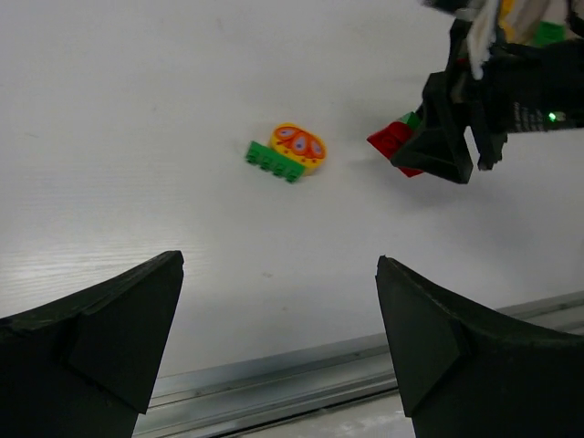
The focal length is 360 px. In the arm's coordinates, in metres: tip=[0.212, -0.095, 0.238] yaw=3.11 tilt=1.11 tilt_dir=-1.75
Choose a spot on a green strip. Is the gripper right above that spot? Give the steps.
Green strip: at (272, 161)
Going straight down, the gripper lands at: (223, 281)
Error right in the image ≈ 0.043 m
Error up in the image ≈ 0.125 m
Image right, in the arm's axes = (cos(yaw), sin(yaw)) = (cos(3.11), sin(3.11)) = (-1.000, 0.032)
Image up, in the arm's axes = (-sin(yaw), cos(yaw)) = (-0.032, -1.000)
Move = error right · image right + error up · image up = 0.043 · (-1.000, 0.032) + 0.125 · (-0.032, -1.000) = (-0.047, -0.124) m
Target = tip + move = (0.212, -0.095) + (-0.047, -0.124) = (0.165, -0.219) m
Distance to move = √((-0.047)² + (-0.124)²) = 0.133 m
Lined up (within 0.02 m)? 0.133 ≥ 0.02, so no
